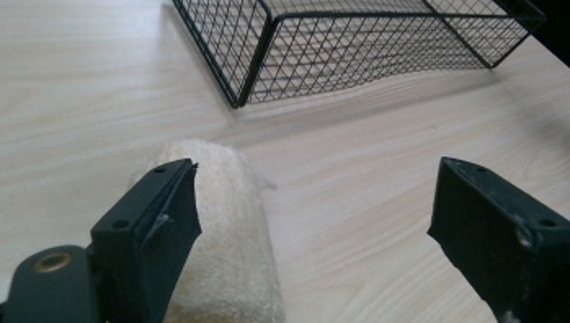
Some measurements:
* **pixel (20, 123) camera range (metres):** 0.189
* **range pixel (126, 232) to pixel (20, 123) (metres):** 0.174
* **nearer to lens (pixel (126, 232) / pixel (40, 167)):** pixel (126, 232)
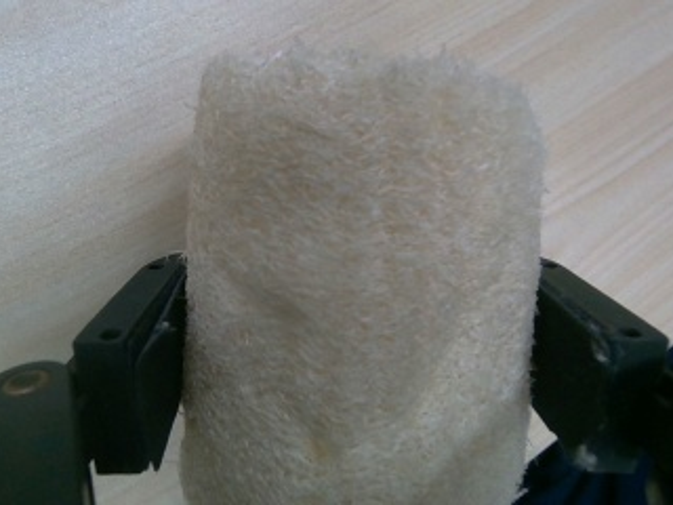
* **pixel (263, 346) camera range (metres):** 0.069
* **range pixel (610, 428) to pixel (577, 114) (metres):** 0.112
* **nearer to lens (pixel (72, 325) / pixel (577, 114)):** pixel (72, 325)
